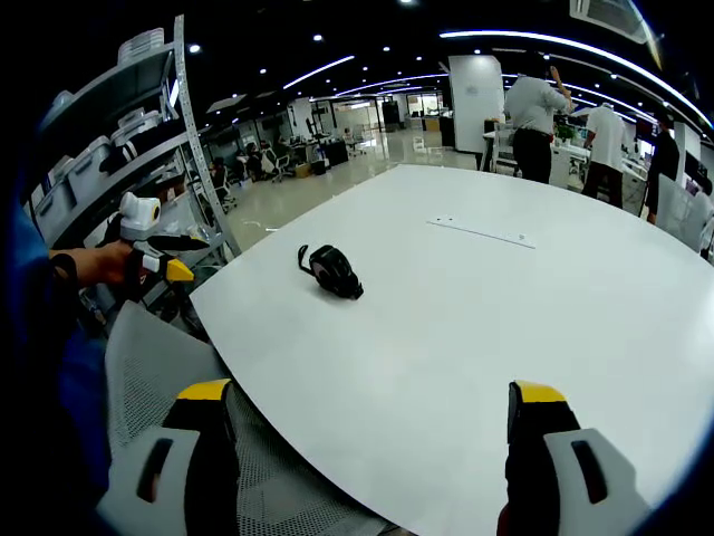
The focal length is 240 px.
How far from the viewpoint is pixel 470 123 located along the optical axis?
4.091 metres

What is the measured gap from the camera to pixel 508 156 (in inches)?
85.87

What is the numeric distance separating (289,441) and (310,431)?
3.3cm

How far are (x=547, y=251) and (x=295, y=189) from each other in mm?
4408

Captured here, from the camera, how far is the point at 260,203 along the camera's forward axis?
3.957m

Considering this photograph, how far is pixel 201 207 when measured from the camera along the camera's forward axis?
1268 mm

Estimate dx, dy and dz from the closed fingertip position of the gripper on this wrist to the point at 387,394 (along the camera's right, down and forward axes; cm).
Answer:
(2.3, 9.4, 15.2)

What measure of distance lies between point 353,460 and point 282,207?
147.27 inches

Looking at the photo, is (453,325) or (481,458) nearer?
(481,458)

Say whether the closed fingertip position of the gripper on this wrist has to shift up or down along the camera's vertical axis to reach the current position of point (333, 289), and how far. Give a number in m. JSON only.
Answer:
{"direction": "up", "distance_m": 0.032}

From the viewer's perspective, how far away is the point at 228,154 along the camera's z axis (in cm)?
521.5

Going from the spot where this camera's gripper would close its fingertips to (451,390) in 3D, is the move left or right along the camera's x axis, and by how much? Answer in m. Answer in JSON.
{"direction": "right", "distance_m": 0.104}

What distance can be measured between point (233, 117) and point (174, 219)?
20.863 ft

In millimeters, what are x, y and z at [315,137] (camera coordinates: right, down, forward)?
(-1258, -3317, 5026)

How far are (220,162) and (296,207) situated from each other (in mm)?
2814

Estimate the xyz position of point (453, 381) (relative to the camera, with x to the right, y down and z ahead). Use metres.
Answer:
(0.114, 0.141, 0.274)

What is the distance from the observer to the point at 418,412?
0.820 feet

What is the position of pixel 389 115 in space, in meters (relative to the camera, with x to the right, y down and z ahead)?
(0.638, -4.343, 5.458)

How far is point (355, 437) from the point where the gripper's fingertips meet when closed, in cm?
17.5

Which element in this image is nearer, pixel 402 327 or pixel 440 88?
pixel 402 327

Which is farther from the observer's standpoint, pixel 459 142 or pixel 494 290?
pixel 459 142

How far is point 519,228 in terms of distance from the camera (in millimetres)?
527

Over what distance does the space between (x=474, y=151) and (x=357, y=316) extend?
5.462 m

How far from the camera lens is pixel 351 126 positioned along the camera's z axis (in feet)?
18.130

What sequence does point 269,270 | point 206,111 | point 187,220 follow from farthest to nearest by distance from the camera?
point 206,111, point 187,220, point 269,270

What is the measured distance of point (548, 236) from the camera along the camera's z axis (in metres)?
0.480

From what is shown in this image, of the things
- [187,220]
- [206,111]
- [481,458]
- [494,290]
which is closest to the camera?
[481,458]
